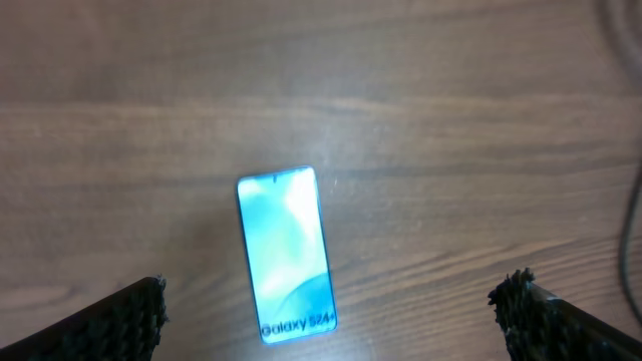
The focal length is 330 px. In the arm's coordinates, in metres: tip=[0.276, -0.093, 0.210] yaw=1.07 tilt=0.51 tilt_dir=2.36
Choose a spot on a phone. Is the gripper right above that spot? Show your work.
Phone: pixel (279, 207)
Going straight down, the gripper lands at: (284, 225)
Offset right in the picture ≈ -0.006 m
Offset up in the picture ≈ 0.017 m
Picture right, in the arm's axes = (cos(yaw), sin(yaw)) = (cos(1.07), sin(1.07)) = (0.480, 0.877)
Picture up, in the arm's axes = (-sin(yaw), cos(yaw)) = (-0.877, 0.480)
Move = offset right · picture right + offset up · picture up = -0.006 · (0.480, 0.877) + 0.017 · (-0.877, 0.480) = (-0.018, 0.003) m
Goal = tip + move = (0.276, -0.093) + (-0.018, 0.003) = (0.258, -0.090) m
Length of the move = √((-0.018)² + 0.003²) = 0.018 m
Lined up (within 0.02 m)? 0.018 < 0.02, so yes
